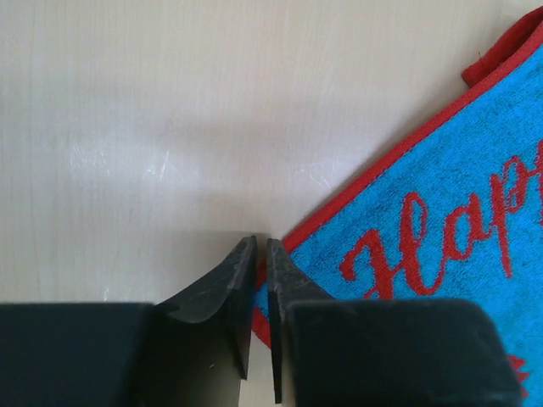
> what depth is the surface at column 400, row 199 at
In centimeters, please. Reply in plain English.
Looking through the camera, the surface at column 400, row 199 is about 15.1 cm away.
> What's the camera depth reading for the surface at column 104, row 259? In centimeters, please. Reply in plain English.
Along the camera's viewing axis, the surface at column 104, row 259 is 14.2 cm out.
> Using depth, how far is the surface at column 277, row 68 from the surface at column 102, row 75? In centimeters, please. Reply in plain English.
The real-world distance between the surface at column 277, row 68 and the surface at column 102, row 75 is approximately 7.1 cm.
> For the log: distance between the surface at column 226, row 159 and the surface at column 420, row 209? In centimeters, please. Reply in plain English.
The vector from the surface at column 226, row 159 to the surface at column 420, row 209 has a length of 9.1 cm.
